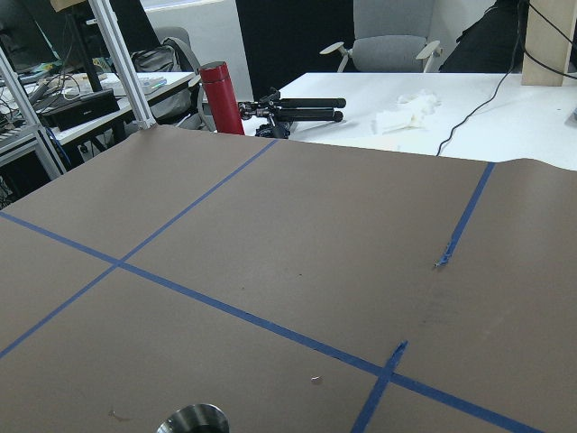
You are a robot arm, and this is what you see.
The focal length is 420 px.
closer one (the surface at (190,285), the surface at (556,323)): the surface at (556,323)
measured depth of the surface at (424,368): 15 inches
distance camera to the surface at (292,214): 24 inches
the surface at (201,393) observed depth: 16 inches
